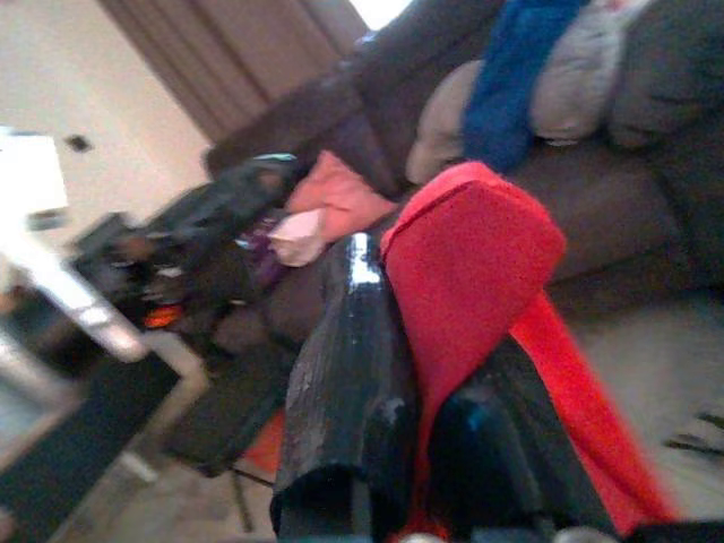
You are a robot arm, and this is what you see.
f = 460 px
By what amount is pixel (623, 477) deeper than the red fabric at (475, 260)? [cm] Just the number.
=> 2.9
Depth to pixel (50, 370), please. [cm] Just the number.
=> 17.6
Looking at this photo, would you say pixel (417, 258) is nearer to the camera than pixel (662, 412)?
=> Yes
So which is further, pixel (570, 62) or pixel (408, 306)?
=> pixel (570, 62)
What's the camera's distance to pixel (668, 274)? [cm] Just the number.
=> 93.0
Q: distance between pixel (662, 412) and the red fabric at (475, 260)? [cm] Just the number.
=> 103.2
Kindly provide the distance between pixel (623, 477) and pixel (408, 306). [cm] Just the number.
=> 6.4
